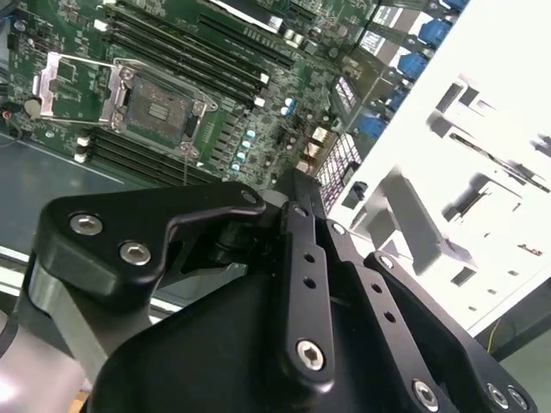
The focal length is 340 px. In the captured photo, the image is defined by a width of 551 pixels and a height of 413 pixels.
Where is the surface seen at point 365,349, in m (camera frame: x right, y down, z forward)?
(0.022, 0.035, 0.081)

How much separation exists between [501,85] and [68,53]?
41.4 cm

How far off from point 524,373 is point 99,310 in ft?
7.480

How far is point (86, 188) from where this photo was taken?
352 mm

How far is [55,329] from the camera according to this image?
0.257ft

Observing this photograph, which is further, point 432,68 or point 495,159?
point 495,159

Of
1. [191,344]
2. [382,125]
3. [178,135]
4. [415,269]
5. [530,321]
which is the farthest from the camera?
[530,321]

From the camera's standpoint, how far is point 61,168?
1.162ft

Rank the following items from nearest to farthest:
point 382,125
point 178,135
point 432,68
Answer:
point 432,68, point 382,125, point 178,135

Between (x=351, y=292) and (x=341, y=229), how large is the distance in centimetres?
3.9

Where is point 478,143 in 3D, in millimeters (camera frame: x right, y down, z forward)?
(216, -64, 357)

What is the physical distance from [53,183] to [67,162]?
0.094ft

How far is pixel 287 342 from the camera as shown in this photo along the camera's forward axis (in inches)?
2.52

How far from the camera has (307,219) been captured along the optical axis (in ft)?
0.394

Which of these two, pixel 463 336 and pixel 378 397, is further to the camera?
pixel 463 336

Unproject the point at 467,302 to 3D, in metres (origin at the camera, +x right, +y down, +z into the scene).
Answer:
(0.282, 0.143, 0.491)

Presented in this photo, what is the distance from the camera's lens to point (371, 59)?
9.61 inches

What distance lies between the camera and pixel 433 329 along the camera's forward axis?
0.322 ft

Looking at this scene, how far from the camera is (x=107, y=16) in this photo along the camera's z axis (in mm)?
283

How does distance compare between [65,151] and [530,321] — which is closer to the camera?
[65,151]

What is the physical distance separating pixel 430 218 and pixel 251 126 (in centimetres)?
19.3

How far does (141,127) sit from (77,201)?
11.61 inches

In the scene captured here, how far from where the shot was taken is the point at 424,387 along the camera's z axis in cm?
6.7
